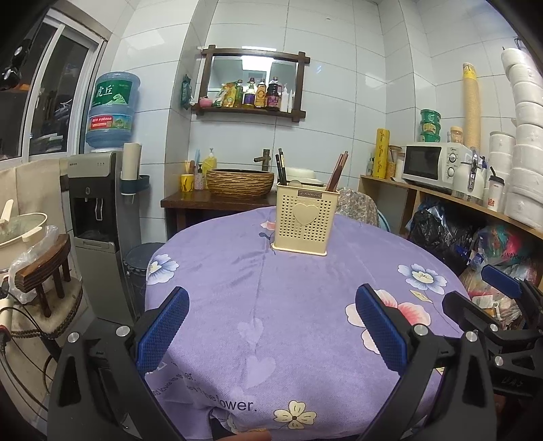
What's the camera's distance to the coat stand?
Not in view.
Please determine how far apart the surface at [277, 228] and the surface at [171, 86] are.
96.0 cm.
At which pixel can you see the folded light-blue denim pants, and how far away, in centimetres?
Not in frame.
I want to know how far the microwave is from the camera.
84.0 cm.
